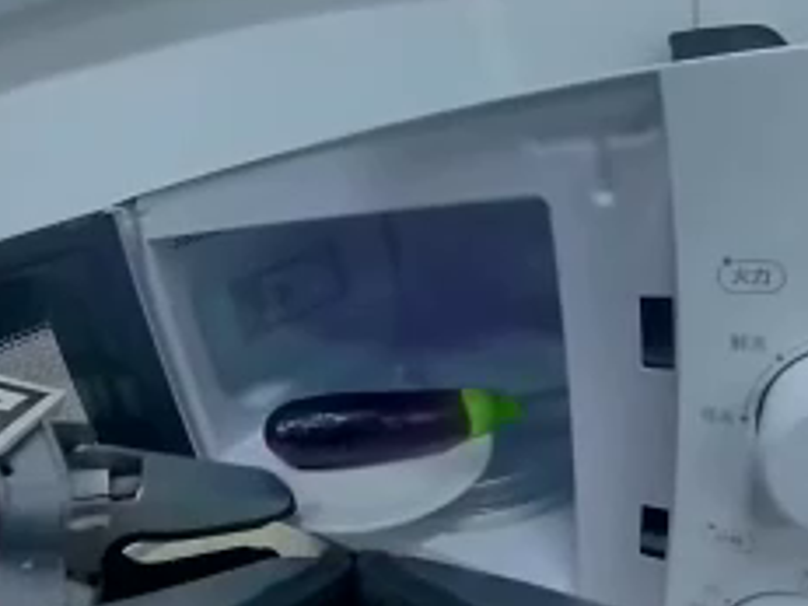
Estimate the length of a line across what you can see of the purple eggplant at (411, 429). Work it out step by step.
Physical size ≈ 14.7 cm
Edge pixels: (263, 435), (498, 426)
Size in pixels = √((498 - 263)² + (435 - 426)²) = 235 px
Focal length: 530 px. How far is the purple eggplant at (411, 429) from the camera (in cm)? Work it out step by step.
Depth = focal length · physical size / size in pixels = 530 · 14.7 / 235 = 33.2 cm
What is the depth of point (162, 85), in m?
1.074
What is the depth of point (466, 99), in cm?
122.8
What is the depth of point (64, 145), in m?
1.054
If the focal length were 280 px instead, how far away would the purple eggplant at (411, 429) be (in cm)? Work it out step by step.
Depth = focal length · physical size / size in pixels = 280 · 14.7 / 235 = 17.5 cm
